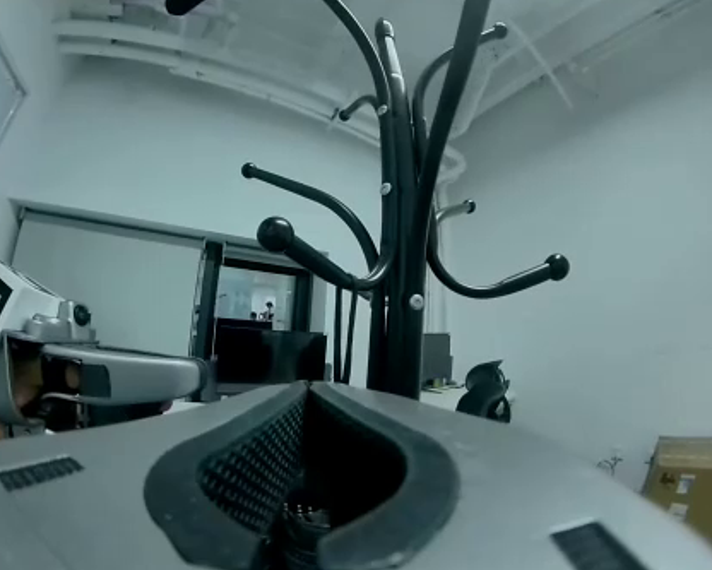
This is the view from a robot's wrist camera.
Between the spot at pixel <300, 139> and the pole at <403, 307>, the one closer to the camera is the pole at <403, 307>.
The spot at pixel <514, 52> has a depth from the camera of 1.58 metres.
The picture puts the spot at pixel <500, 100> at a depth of 2.08 metres.
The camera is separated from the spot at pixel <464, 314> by 2.49 metres.
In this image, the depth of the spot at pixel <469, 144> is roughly 2.45 metres.
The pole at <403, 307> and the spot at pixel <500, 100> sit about 2.96 metres from each other.
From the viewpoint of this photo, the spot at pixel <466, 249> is 2.51 metres away.
